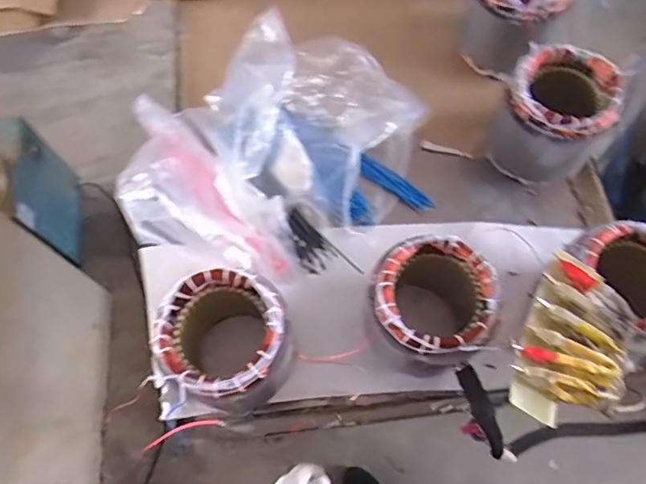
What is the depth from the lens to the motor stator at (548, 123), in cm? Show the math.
Edge pixels: (585, 49), (531, 185)
True size across the line of sight: about 21.9 cm
Size in the image = sqrt((585 - 531)^2 + (185 - 49)^2) = 146 px
Focal length: about 510 px
Distance from the camera = focal length * true size / size in the image = 510 * 21.9 / 146 = 76.5 cm
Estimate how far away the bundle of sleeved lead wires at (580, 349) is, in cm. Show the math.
Edge pixels: (600, 275), (543, 424)
True size across the line of sight: about 16.9 cm
Size in the image = sqrt((600 - 543)^2 + (424 - 275)^2) = 160 px
Distance from the camera = focal length * true size / size in the image = 510 * 16.9 / 160 = 53.9 cm
